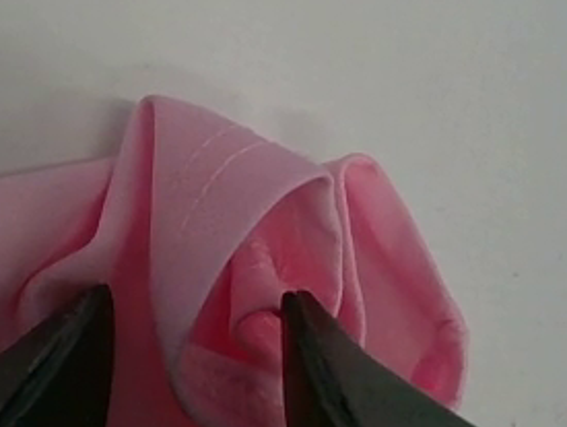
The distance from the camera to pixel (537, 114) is 26 centimetres.
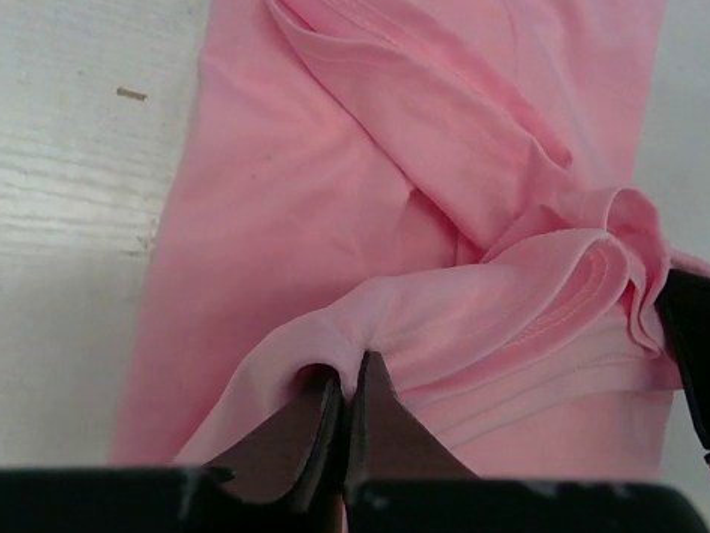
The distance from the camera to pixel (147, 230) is 23 centimetres.
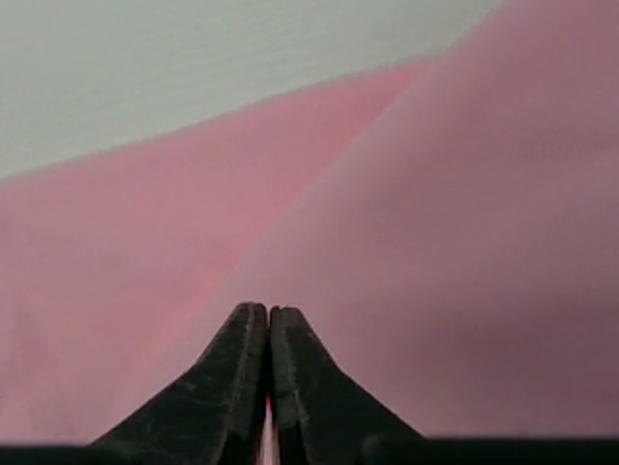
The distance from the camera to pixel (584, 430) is 20 centimetres.
